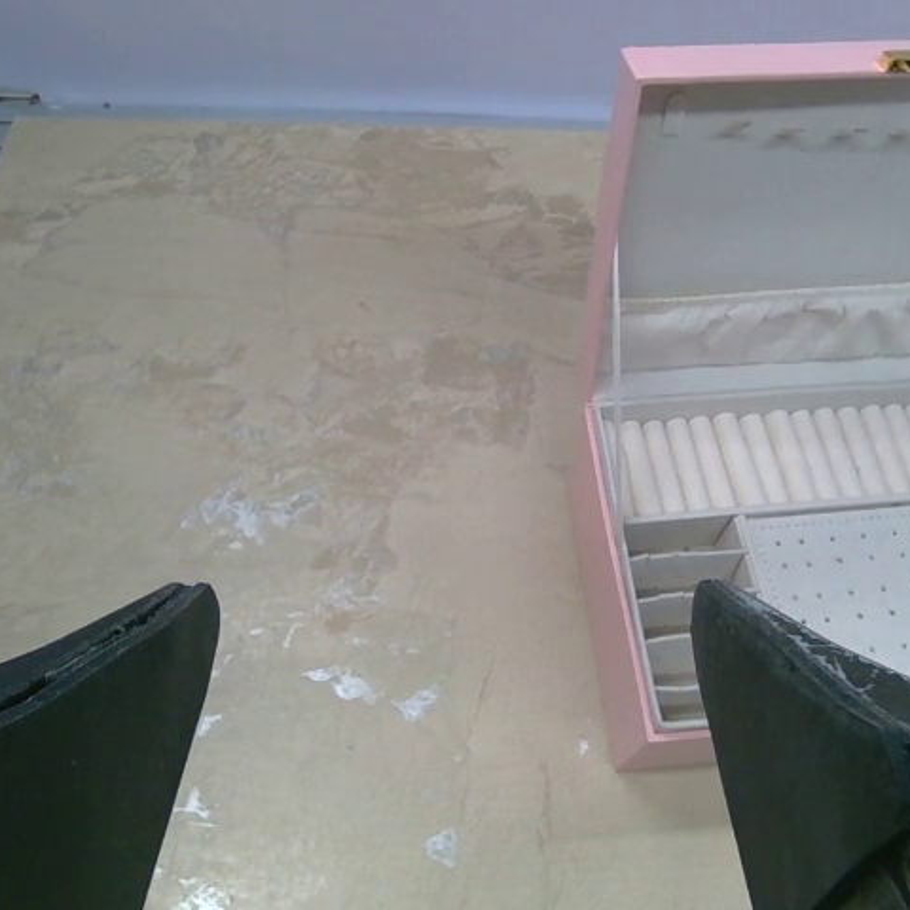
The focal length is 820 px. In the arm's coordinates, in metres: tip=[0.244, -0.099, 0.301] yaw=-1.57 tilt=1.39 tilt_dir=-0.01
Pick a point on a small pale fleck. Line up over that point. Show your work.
Small pale fleck: pixel (444, 842)
Going straight down, the gripper lands at: (447, 830)
Gap right in the picture: about -0.001 m
Gap up in the picture: about -0.005 m
Picture right, in the arm's axes = (cos(yaw), sin(yaw)) = (cos(-1.57), sin(-1.57)) = (0.001, -1.000)
Picture up, in the arm's axes = (-sin(yaw), cos(yaw)) = (1.000, 0.001)
Move = gap right * picture right + gap up * picture up = -0.001 * (0.001, -1.000) + (-0.005) * (1.000, 0.001) = (-0.005, 0.001) m
Target = tip + move = (0.244, -0.099) + (-0.005, 0.001) = (0.239, -0.098) m
Distance to move = sqrt((-0.005)^2 + 0.001^2) = 0.005 m
Lined up before the move (within 0.02 m)? 0.005 < 0.02, so yes
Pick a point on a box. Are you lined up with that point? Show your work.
Box: pixel (852, 194)
Going straight down, the gripper lands at: (447, 830)
Gap right in the picture: about 0.175 m
Gap up in the picture: about 0.239 m
Picture right, in the arm's axes = (cos(yaw), sin(yaw)) = (cos(-1.57), sin(-1.57)) = (0.001, -1.000)
Picture up, in the arm's axes = (-sin(yaw), cos(yaw)) = (1.000, 0.001)
Move = gap right * picture right + gap up * picture up = 0.175 * (0.001, -1.000) + 0.239 * (1.000, 0.001) = (0.239, -0.175) m
Target = tip + move = (0.244, -0.099) + (0.239, -0.175) = (0.483, -0.274) m
Distance to move = sqrt(0.239^2 + (-0.175)^2) = 0.296 m
Lined up (within 0.02 m)? 0.296 >= 0.02, so no
